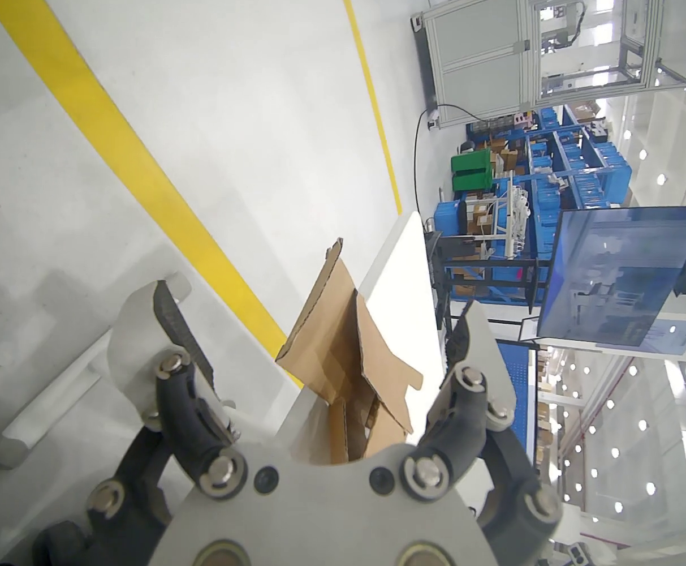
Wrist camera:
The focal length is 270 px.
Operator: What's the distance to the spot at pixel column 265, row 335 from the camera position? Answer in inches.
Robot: 37.5 in.
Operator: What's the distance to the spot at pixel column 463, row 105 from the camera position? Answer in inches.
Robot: 103.5 in.
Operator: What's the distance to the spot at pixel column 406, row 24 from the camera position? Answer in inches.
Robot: 83.6 in.
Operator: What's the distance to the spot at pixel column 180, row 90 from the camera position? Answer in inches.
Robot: 25.7 in.
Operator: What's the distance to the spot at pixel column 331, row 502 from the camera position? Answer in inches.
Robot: 2.1 in.
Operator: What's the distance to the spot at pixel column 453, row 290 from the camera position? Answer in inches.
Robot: 135.9 in.
